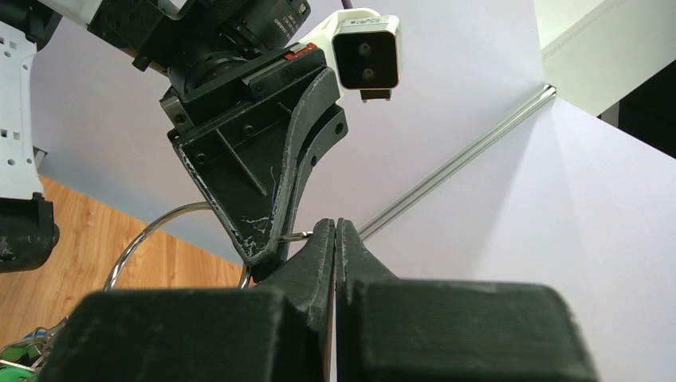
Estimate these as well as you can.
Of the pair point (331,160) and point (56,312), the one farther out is point (331,160).
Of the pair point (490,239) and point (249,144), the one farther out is point (490,239).
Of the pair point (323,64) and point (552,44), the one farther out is point (552,44).
